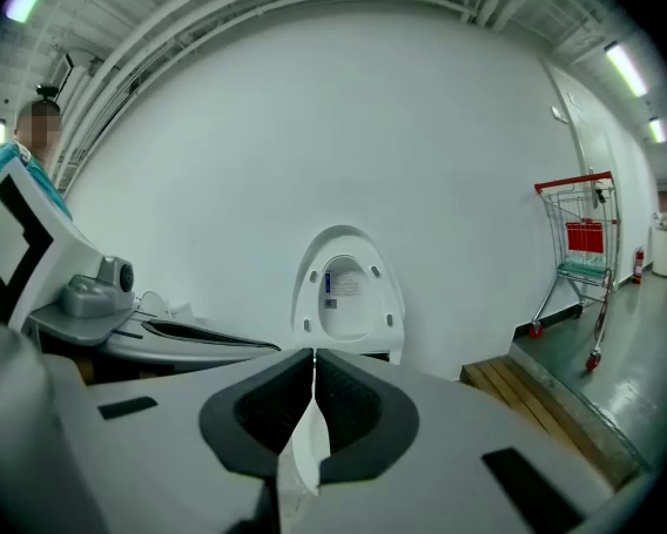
> Which lies at the greater depth: point (386,231) or point (363,343)? Reply in plain English.
Farther: point (386,231)
> Along the viewing direction, how far away is the white wall at pixel (297,122)? [mm] Reply in plain English.
Roughly 716 millimeters from the viewpoint.
> Okay, point (241,252) versus point (364,332): which one's closer to the camera? Reply in plain English.
The closer one is point (364,332).
> Okay, how far behind point (465,202) does point (255,335) sit? [mm] Reply in plain English.
Depth difference is 200 millimeters.
> I'm wondering how far point (383,283) is from the white wall at pixel (297,122). [mm] Reply in plain English.
I'd say 848 millimeters.
> Distance of point (383,283) from camera < 1000 millimeters? Write 1 for yes and 0 for no.
1
> I'd like to know the distance between point (364,332) and point (255,335). [mm] Reply in plain English.
Around 610 millimeters, point to point.
